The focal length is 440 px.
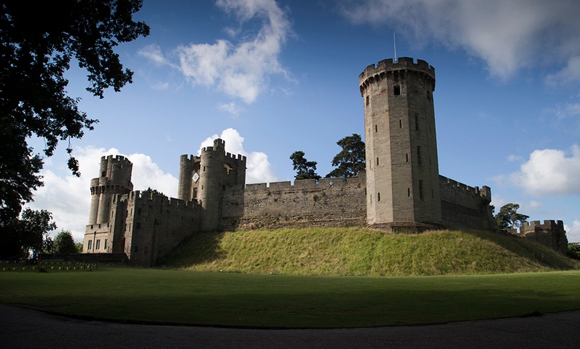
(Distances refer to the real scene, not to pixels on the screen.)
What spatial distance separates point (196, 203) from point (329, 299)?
1478 inches

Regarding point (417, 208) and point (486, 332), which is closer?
point (486, 332)

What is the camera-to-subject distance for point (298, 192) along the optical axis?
153ft

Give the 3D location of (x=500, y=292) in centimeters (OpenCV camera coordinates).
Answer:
(774, 435, 1630)

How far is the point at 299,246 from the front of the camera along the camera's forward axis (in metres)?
39.9

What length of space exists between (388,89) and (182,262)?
2534 centimetres

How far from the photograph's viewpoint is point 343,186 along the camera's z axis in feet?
146

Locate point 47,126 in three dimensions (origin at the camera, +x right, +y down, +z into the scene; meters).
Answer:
(-8.77, -1.72, 15.98)

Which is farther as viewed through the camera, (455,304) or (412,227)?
(412,227)

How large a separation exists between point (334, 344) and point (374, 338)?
3.46ft

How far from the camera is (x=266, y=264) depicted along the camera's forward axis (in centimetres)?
3834

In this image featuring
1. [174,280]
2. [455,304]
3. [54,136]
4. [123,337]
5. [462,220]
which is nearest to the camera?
[123,337]

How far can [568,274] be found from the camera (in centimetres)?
2452

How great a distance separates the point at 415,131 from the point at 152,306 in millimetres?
31379

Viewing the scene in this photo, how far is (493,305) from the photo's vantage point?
44.2ft

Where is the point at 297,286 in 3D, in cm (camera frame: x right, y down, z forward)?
(33, 489, 1930)

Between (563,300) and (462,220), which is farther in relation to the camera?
(462,220)

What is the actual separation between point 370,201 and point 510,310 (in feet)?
91.6

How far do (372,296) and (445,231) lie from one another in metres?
23.7

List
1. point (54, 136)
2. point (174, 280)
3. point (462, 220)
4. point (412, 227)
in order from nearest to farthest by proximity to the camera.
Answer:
point (54, 136), point (174, 280), point (412, 227), point (462, 220)

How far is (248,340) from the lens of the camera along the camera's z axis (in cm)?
928

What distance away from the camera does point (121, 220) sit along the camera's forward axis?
149ft

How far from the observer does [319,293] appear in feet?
54.3
